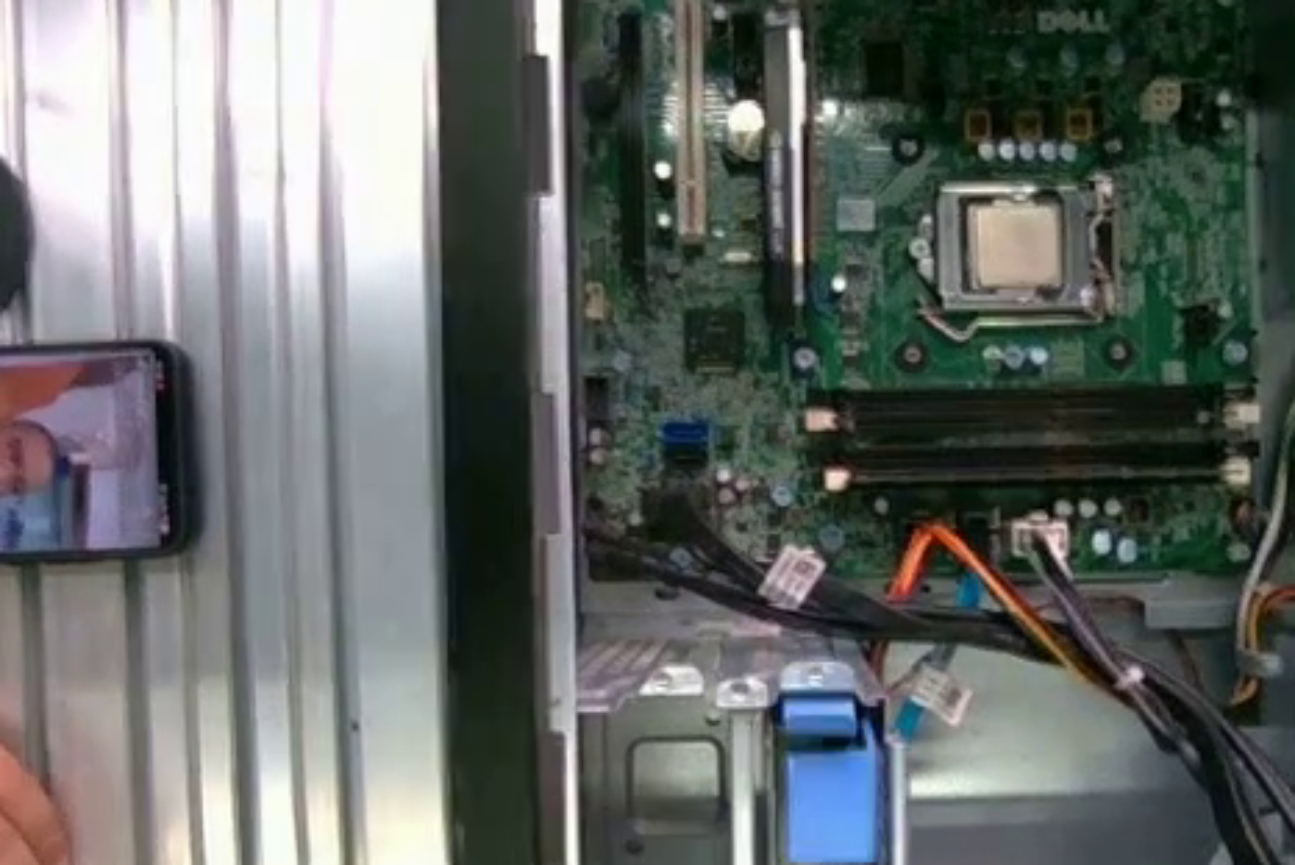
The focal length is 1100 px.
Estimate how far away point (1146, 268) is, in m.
0.40
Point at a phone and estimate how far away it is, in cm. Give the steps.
Position in the image: (45, 451)
Endpoints: (40, 347), (43, 561)
Span in the image = √((43 - 40)² + (561 - 347)²) = 214 px
Actual span ≈ 7.8 cm
Distance from the camera = focal length × actual span / span in the image = 1100 × 7.8 / 214 = 40.1 cm
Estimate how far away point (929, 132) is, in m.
0.40
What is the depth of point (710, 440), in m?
0.39
